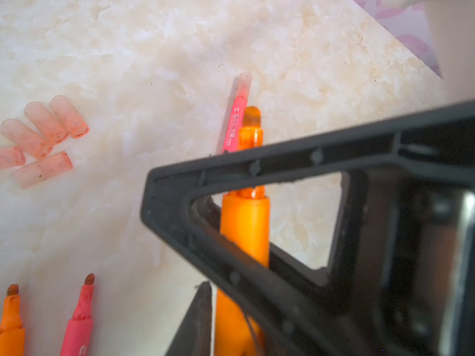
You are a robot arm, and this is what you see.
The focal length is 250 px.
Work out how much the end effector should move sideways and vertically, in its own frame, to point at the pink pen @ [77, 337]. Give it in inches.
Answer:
Left 4.0 inches / down 3.2 inches
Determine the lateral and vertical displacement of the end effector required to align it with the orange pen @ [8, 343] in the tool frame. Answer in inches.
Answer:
Left 5.4 inches / down 3.0 inches
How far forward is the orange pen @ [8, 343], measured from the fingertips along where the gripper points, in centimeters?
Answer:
2.6 centimeters
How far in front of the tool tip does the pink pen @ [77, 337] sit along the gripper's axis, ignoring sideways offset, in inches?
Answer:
1.3 inches
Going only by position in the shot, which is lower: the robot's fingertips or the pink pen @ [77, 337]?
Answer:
The pink pen @ [77, 337]
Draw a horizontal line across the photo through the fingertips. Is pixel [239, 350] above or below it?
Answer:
Below
